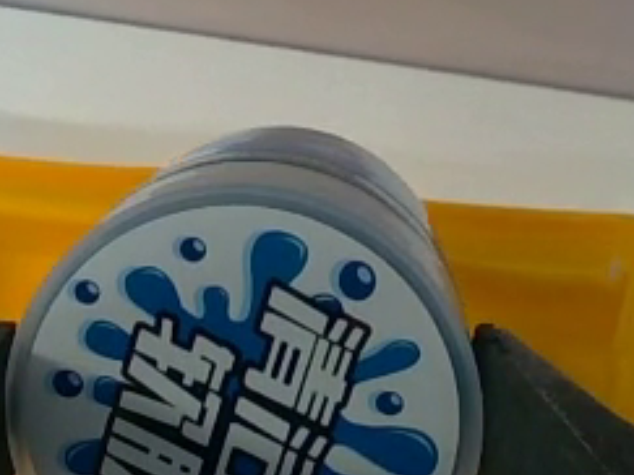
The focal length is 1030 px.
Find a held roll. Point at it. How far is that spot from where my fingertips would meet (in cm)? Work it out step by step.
Where the fingertips would meet: at (243, 348), depth ≈ 14.9 cm
Held roll: at (241, 392), depth ≈ 13.1 cm
Forward = object depth − fingertip depth = 13.1 − 14.9 = -1.8 cm
Right of the fingertips ≈ 0.0 cm
Down from the fingertips ≈ 0.3 cm
Straight-line distance = √(forward² + right² + down²) = √((-1.8)² + 0.0² + 0.3²) = 1.8 cm
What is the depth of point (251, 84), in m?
0.324
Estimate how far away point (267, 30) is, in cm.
32.0
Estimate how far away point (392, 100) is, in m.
0.306
